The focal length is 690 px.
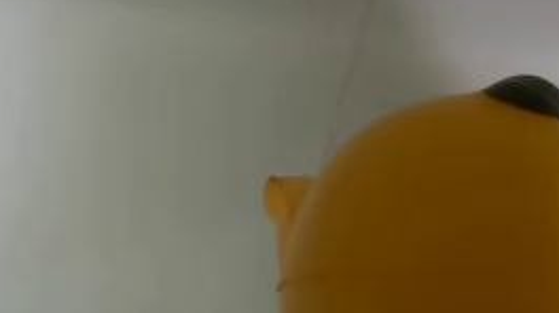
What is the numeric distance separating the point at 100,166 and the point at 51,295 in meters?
0.042

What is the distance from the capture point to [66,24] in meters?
0.261

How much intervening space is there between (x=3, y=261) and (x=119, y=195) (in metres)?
0.043

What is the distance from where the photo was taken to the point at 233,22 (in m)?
0.235

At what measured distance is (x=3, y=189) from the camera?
0.806 ft

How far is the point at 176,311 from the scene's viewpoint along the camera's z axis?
0.674 feet

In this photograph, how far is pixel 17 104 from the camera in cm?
25.7

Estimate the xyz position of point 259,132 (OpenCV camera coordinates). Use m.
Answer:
(-0.005, -0.007, 0.216)

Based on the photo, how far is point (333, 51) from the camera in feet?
0.708

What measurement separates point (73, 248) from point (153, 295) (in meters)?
0.033

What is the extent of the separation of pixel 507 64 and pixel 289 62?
0.068m

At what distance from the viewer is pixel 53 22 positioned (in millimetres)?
264

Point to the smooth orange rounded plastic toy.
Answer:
(471, 292)

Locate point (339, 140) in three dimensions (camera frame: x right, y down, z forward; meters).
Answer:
(0.019, -0.005, 0.204)

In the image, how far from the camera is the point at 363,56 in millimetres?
211
